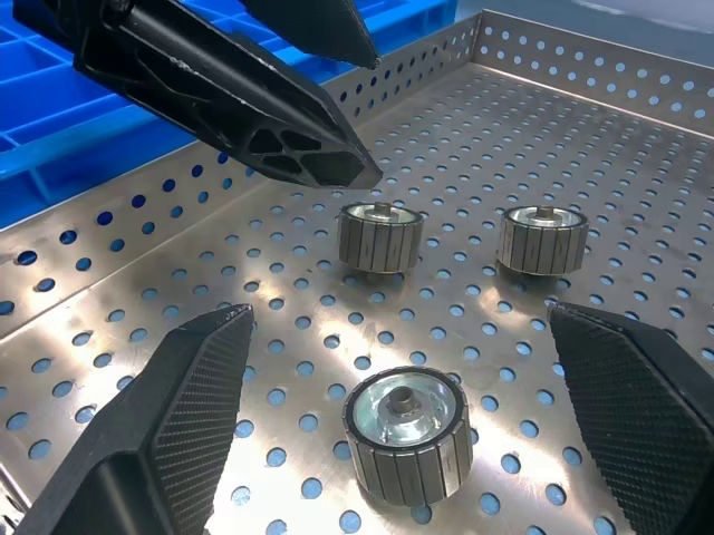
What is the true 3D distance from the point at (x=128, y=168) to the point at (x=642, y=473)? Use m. Estimated: 0.211 m.
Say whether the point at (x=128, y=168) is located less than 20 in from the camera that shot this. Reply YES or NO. YES
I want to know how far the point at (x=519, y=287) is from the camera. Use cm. Looks like 21.2 cm.
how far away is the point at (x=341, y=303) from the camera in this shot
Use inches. 8.0 in.
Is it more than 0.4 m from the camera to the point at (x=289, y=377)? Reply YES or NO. NO
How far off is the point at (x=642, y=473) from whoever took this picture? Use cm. Estimated at 6.9 cm.
